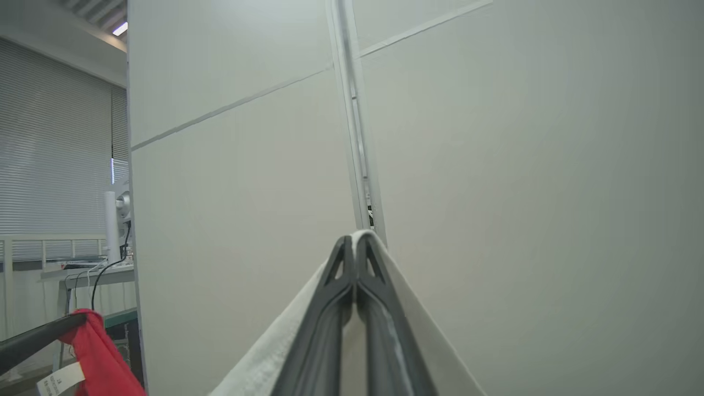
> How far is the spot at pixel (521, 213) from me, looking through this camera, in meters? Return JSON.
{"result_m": 0.45}
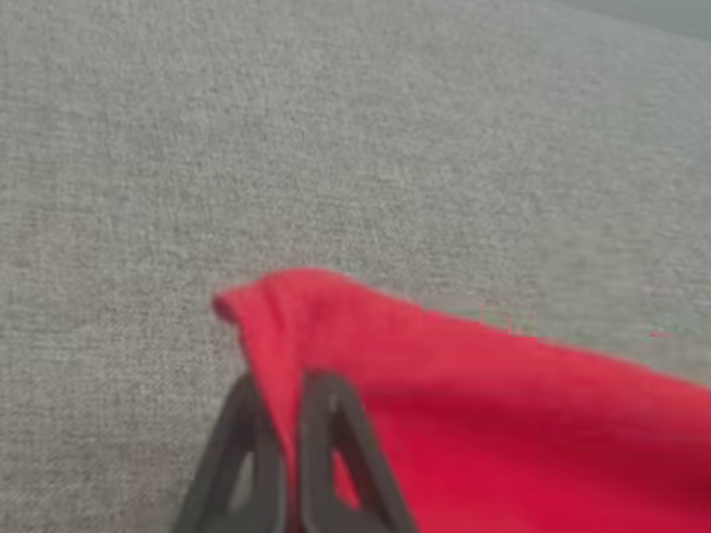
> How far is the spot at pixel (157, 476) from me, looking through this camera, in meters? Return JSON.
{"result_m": 0.15}
